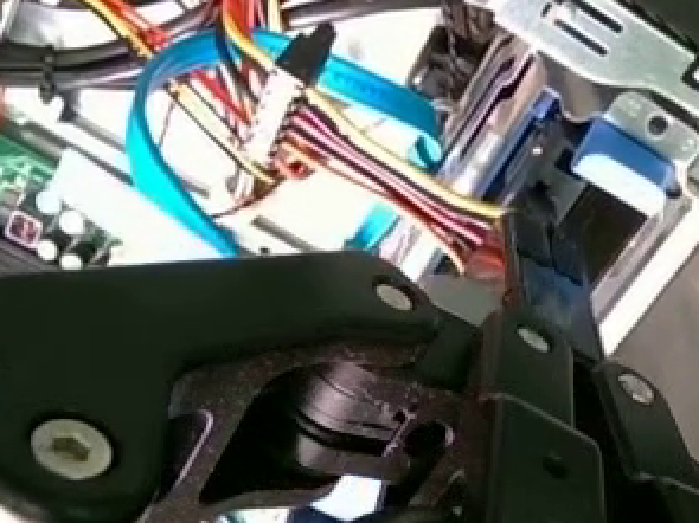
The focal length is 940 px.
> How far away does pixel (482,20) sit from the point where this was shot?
That's 11.0 inches.
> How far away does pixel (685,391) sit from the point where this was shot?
That's 10.7 inches.
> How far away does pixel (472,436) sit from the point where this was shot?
That's 3.9 inches.
